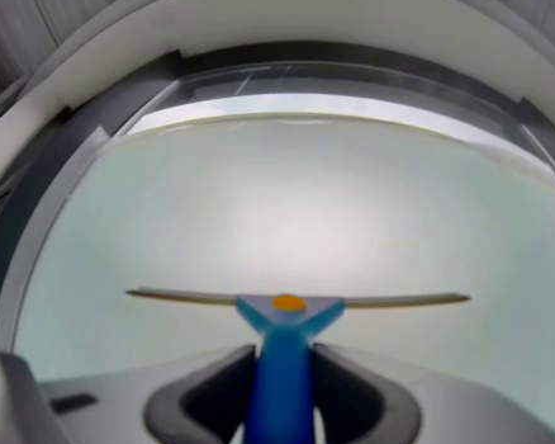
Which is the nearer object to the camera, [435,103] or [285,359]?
[285,359]

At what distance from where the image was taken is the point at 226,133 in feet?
1.13

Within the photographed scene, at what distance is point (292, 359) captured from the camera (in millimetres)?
79

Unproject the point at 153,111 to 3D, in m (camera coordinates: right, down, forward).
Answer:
(-0.452, -0.424, 0.605)

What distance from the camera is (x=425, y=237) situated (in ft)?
0.62

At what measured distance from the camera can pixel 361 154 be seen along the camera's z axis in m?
0.28

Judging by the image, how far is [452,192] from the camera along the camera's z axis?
227 mm

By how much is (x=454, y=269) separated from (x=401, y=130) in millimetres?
279

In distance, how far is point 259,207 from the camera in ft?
0.77

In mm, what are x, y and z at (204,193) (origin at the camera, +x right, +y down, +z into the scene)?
(-102, -42, 261)

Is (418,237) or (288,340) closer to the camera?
(288,340)

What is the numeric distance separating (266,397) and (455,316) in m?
0.21

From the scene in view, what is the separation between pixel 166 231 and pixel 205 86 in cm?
81.3

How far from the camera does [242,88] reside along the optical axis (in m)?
0.68

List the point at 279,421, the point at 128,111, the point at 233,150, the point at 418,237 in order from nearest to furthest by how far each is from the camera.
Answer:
the point at 279,421, the point at 418,237, the point at 233,150, the point at 128,111

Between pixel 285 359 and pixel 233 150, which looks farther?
pixel 233 150

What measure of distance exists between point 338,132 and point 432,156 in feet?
0.56

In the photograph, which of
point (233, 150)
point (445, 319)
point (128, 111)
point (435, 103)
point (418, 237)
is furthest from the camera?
point (435, 103)

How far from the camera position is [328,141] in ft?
0.99

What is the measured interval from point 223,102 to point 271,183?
0.51 meters

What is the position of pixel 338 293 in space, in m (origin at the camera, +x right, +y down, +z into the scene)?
(0.059, 0.067, 0.167)

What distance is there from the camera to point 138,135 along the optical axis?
1.345 feet

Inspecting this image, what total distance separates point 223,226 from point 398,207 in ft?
0.72
